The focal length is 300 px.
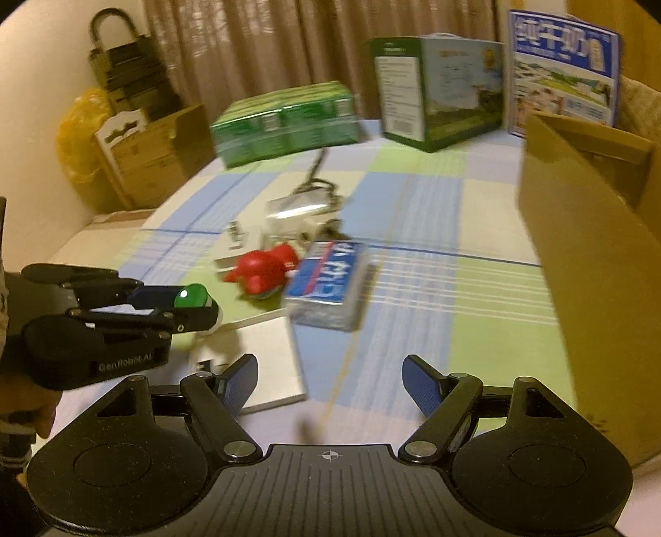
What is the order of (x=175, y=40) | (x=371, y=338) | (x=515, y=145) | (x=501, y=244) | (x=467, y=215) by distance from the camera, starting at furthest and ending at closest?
(x=175, y=40), (x=515, y=145), (x=467, y=215), (x=501, y=244), (x=371, y=338)

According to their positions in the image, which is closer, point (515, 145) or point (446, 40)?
point (446, 40)

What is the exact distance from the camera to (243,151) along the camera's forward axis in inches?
20.81

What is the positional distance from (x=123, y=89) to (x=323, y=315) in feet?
6.13

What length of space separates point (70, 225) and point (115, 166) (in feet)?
1.52

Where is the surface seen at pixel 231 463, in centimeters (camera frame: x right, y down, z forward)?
(-2.0, 3.6, 5.3)

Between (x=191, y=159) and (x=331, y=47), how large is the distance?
81.6 cm

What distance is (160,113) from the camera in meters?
1.45

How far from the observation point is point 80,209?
4.029ft

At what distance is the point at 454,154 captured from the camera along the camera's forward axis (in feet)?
1.50

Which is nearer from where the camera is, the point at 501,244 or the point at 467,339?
the point at 467,339

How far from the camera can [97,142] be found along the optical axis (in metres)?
1.00

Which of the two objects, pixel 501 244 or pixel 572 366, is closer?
pixel 572 366

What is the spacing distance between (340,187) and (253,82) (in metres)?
1.42

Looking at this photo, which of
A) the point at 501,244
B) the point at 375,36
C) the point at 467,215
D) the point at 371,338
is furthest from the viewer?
the point at 375,36

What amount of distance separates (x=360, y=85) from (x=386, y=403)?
1.47 m

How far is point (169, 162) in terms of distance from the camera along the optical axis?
1.02 m

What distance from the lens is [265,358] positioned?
0.24 meters

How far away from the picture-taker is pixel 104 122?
1018 millimetres

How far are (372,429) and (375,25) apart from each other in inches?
60.92

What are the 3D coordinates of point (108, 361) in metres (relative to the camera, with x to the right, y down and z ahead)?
(-0.112, 0.038, 0.123)

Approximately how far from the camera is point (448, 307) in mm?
248

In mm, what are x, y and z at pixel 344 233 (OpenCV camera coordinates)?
(16, -59, 344)
